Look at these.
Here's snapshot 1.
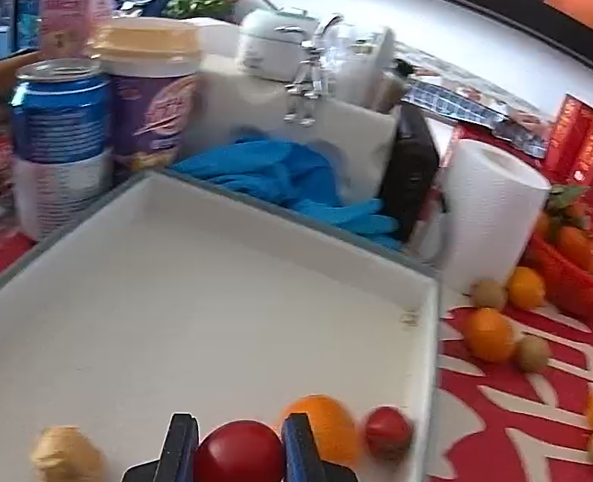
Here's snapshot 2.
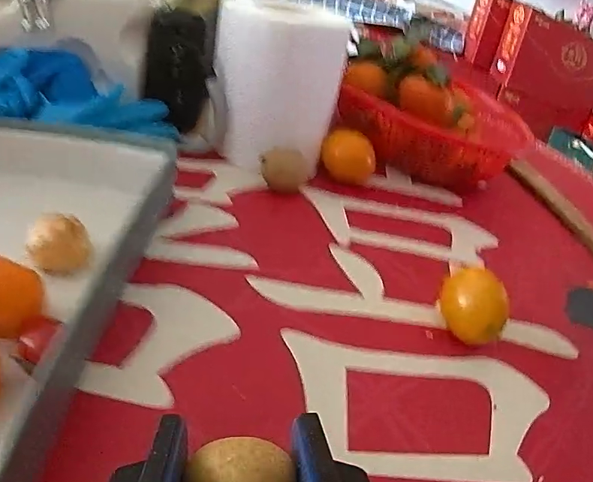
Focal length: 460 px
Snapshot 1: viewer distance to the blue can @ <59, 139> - 22.5 centimetres
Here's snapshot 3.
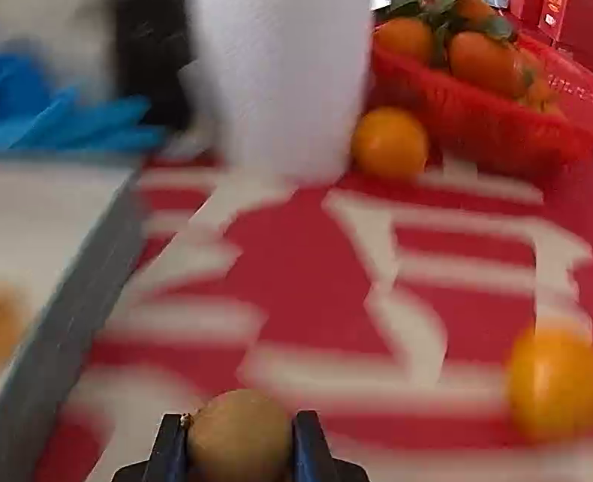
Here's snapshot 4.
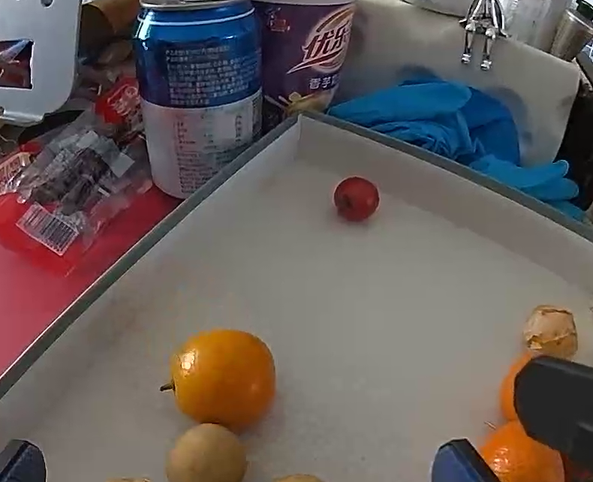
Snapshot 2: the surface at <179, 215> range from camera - 23.4 centimetres
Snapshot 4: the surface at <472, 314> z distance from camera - 20.2 centimetres
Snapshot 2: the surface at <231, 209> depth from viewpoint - 24.7 centimetres
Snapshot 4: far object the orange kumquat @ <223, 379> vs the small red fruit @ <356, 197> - the small red fruit
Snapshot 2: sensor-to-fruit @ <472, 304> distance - 19.1 centimetres
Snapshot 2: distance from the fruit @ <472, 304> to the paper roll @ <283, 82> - 15.2 centimetres
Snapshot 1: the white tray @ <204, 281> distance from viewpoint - 26.4 centimetres
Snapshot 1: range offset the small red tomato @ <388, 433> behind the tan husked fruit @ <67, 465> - 5.5 centimetres
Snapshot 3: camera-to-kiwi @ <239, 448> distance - 9.3 centimetres
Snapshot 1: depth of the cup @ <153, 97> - 26.9 centimetres
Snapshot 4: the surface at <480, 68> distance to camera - 25.0 centimetres
